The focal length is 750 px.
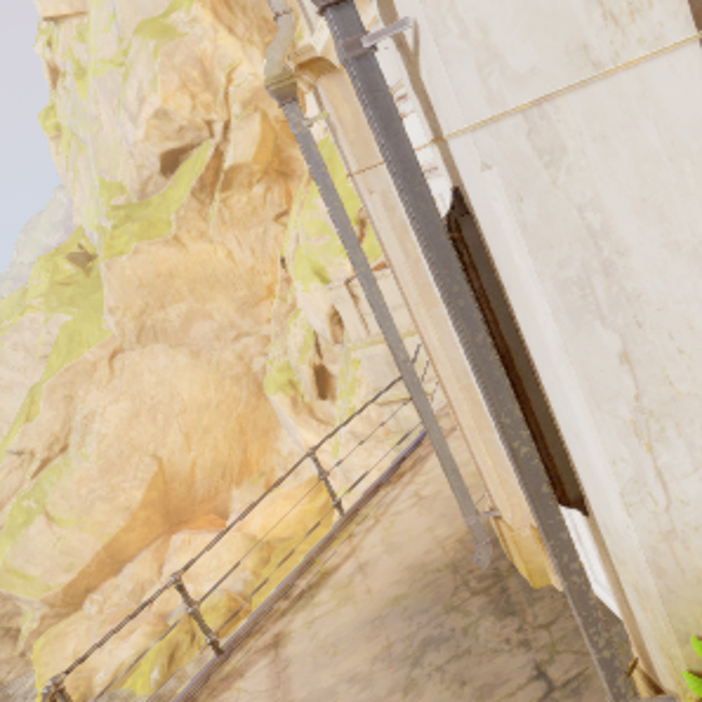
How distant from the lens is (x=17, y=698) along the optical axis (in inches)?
1213

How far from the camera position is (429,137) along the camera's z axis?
11.8ft

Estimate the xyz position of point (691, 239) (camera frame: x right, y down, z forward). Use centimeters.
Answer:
(145, -48, 298)

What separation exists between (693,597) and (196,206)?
24043 mm

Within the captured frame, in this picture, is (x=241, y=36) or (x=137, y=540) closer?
(x=241, y=36)

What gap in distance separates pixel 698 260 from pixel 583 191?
585 mm

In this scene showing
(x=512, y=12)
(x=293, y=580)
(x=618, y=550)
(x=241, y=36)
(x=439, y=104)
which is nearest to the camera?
(x=512, y=12)

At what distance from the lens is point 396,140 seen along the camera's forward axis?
127 inches

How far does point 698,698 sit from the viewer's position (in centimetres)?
363

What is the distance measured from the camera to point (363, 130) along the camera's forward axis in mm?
5595

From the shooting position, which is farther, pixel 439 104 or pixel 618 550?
pixel 618 550

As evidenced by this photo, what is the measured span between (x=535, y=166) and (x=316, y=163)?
3.12 meters

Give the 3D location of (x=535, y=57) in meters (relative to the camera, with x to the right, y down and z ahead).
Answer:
(0.75, -1.18, 2.89)

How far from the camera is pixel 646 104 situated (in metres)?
2.86

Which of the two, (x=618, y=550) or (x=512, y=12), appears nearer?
(x=512, y=12)

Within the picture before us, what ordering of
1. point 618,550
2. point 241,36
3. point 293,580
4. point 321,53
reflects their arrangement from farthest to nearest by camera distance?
point 241,36, point 293,580, point 321,53, point 618,550

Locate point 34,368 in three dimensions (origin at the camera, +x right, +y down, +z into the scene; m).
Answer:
(-10.97, 0.53, 29.92)

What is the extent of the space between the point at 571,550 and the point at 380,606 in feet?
13.3

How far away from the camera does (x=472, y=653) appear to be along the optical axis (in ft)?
20.0

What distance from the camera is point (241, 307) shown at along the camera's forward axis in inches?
1079

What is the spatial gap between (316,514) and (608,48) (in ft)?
85.2

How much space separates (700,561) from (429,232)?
79.8 inches

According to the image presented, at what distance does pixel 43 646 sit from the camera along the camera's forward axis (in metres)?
28.3
